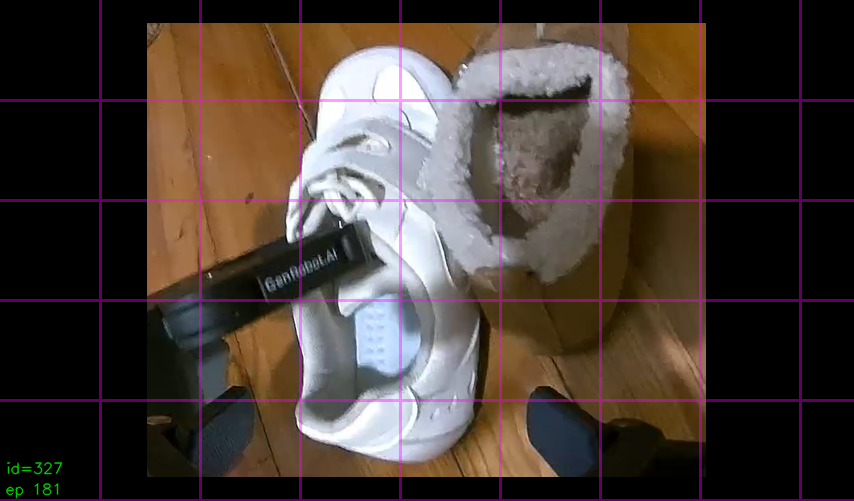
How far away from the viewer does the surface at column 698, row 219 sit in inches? 9 inches
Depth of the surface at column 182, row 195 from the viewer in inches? 18 inches
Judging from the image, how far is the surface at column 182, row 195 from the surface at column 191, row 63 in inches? 7 inches
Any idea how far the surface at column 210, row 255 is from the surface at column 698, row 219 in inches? 15 inches
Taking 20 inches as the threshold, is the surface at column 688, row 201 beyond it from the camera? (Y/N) N
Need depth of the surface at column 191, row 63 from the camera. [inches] 21 inches
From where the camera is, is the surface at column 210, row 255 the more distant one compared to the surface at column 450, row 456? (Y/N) Y
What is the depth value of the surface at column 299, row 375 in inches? 13 inches
